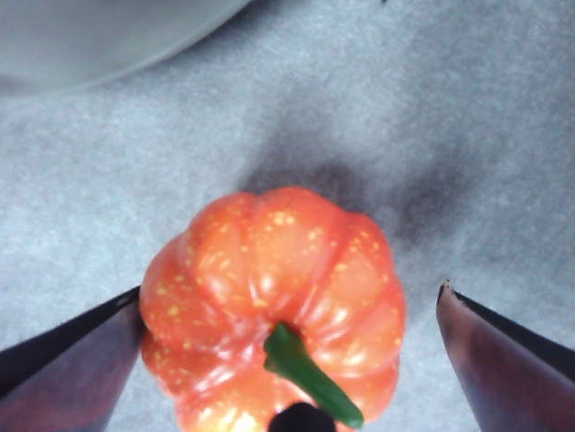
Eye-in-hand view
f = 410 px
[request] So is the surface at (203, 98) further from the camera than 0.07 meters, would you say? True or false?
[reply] True.
